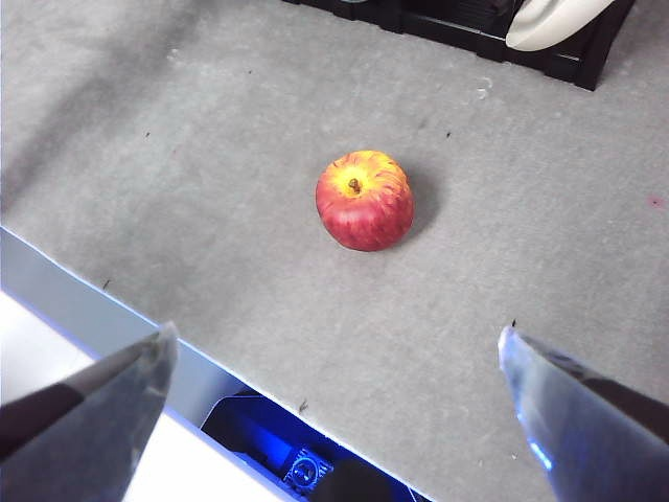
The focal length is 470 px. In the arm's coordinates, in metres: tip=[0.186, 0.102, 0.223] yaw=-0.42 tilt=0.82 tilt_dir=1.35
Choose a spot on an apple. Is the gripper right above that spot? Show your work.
Apple: pixel (363, 192)
Spot straight below the gripper: (406, 415)
Offset right in the picture ≈ -0.017 m
Offset up in the picture ≈ 0.140 m
Picture right, in the arm's axes = (cos(yaw), sin(yaw)) = (cos(-0.42), sin(-0.42)) = (0.913, -0.408)
Picture up, in the arm's axes = (-sin(yaw), cos(yaw)) = (0.408, 0.913)
Move = offset right * picture right + offset up * picture up = -0.017 * (0.913, -0.408) + 0.140 * (0.408, 0.913) = (0.042, 0.135) m
Target = tip + move = (0.186, 0.102) + (0.042, 0.135) = (0.228, 0.237) m
Distance to move = sqrt(0.042^2 + 0.135^2) = 0.141 m
Lined up (within 0.02 m)? 0.141 >= 0.02, so no
